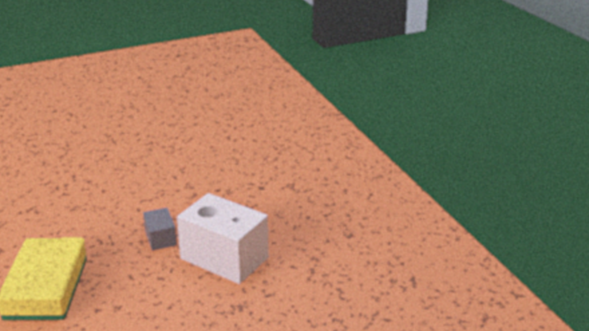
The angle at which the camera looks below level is 31°.
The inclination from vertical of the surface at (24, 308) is 2°.
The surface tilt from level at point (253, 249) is 90°.
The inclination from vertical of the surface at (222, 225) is 89°.
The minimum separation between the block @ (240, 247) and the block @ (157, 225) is 1.7 cm.
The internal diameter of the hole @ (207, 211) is 2.1 cm.
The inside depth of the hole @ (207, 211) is 1.2 cm.
